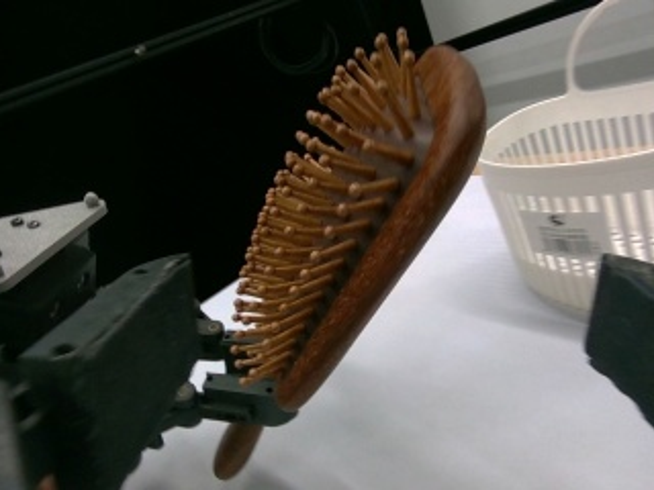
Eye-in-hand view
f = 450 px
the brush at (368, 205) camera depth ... 123 mm.
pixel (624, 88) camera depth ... 271 mm.
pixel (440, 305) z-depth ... 328 mm.
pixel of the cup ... No cup in view.
